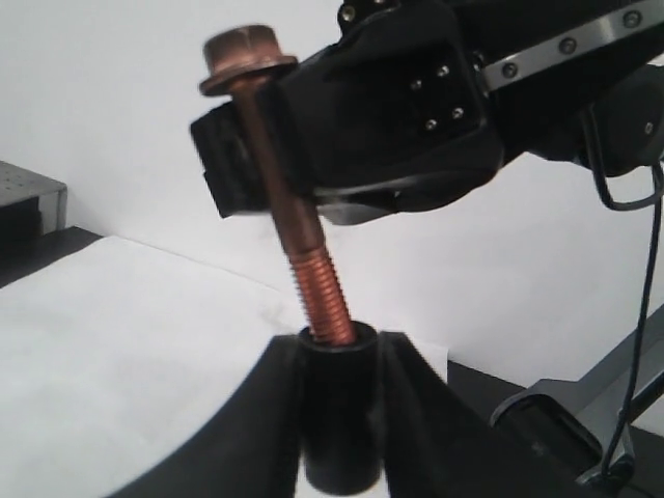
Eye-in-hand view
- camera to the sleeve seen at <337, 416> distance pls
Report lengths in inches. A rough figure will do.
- 4 in
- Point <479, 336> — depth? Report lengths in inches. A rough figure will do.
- 31 in
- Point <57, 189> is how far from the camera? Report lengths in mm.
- 908 mm
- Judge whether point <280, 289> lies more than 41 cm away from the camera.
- Yes
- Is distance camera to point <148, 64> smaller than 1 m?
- Yes
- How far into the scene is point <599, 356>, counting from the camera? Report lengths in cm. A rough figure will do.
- 75 cm
